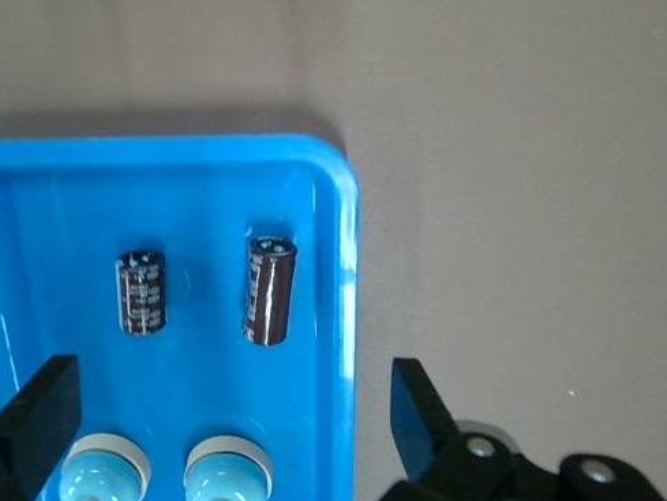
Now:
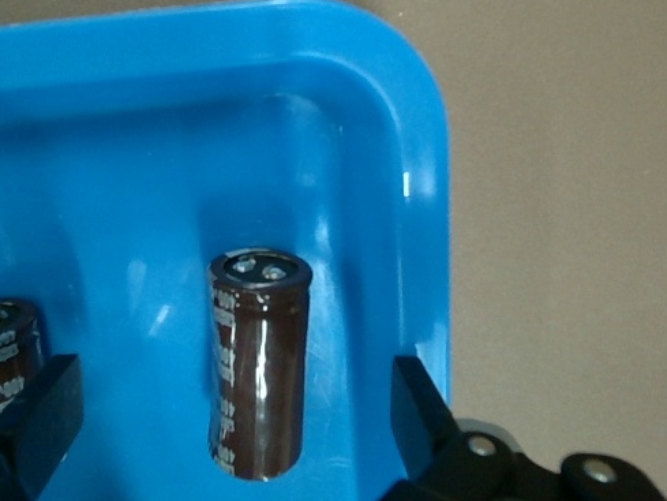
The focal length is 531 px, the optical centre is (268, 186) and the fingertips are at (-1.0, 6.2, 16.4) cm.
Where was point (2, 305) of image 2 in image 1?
[149, 253]
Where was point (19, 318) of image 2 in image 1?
[158, 260]
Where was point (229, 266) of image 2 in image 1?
[259, 244]
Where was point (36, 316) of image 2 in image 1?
[164, 259]
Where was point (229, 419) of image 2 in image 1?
[253, 315]
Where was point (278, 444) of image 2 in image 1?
[275, 329]
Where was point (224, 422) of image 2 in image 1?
[250, 316]
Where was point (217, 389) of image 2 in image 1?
[248, 300]
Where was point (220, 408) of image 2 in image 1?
[249, 309]
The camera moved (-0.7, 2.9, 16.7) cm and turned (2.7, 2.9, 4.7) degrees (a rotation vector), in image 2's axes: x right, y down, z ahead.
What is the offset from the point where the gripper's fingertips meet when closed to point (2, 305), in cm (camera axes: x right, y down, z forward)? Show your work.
In image 1: (149, 253)
Lens distortion: small
With the camera's turn undone = (149, 253) rotated by (-2.7, -2.9, -4.7) degrees = (127, 290)
Shift in x = 127 - 2 = 125 px
Pixels from centre = 127 - 268 = -141 px
Depth = (focal length * move right - pixels from centre * move ahead) / shift = (531 * (-0.7) - (-141) * 16.7) / 125 = (-371.7 - (-2354.7)) / 125 = 1983 / 125 = 15.9 cm
Right of the camera = (x - centre x) * depth / focal length = (2 - 268) * 15.9 / 531 = -8.0 cm
Down from the camera = (y - centre y) * depth / focal length = (305 - 186) * 15.9 / 531 = 3.6 cm
From the fingertips = (right, down, depth) - fingertips = (-8.0, 3.6, 15.9) - (-1.0, 6.2, 16.4) = (-7.0, -2.6, -0.5) cm
Would the fingertips close on that exact spot? no
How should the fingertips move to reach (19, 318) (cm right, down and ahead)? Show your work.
In image 1: (158, 260)
Lens distortion: small
With the camera's turn undone = (158, 260) rotated by (-2.7, -2.9, -4.7) degrees = (136, 297)
Shift in x = 136 - 19 = 117 px
Pixels from centre = 136 - 268 = -132 px
Depth = (focal length * move right - pixels from centre * move ahead) / shift = (531 * (-0.7) - (-132) * 16.7) / 117 = (-371.7 - (-2204.4)) / 117 = 1832.7 / 117 = 15.7 cm
Right of the camera = (x - centre x) * depth / focal length = (19 - 268) * 15.7 / 531 = -7.4 cm
Down from the camera = (y - centre y) * depth / focal length = (318 - 186) * 15.7 / 531 = 3.9 cm
From the fingertips = (right, down, depth) - fingertips = (-7.4, 3.9, 15.7) - (-1.0, 6.2, 16.4) = (-6.4, -2.3, -0.7) cm
Would the fingertips close on that exact spot? no
